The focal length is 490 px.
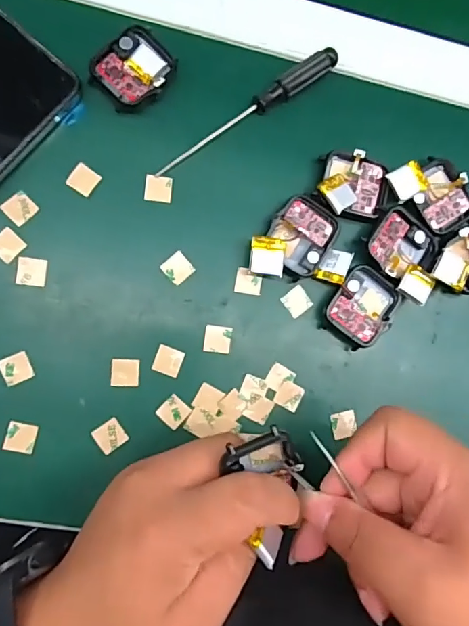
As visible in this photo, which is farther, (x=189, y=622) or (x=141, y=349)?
(x=141, y=349)

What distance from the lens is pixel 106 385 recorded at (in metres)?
0.28

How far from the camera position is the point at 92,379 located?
277mm

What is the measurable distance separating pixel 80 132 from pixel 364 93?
0.18 m

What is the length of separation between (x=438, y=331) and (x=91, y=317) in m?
0.21

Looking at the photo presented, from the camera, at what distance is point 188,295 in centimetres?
29.0

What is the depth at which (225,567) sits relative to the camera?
0.684 feet

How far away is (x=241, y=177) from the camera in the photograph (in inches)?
11.69

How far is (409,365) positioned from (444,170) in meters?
0.13

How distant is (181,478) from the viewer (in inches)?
8.54

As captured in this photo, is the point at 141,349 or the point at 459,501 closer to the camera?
the point at 459,501

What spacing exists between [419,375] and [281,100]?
0.624 feet

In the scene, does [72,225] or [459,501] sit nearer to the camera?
[459,501]

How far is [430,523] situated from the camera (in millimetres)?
204

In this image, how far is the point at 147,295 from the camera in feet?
0.93

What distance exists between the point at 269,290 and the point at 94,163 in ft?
0.41

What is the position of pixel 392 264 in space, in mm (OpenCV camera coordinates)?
(96, -30, 298)

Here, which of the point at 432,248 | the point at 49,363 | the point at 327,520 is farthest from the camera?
the point at 432,248

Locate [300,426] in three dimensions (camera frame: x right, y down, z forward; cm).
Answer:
(4.0, 6.8, 29.5)

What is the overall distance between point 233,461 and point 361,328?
12.1 cm

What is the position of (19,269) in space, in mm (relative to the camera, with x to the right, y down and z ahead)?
(-121, -25, 276)

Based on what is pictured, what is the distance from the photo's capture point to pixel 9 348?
274 millimetres

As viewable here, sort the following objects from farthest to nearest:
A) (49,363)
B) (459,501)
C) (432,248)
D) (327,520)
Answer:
(432,248), (49,363), (327,520), (459,501)
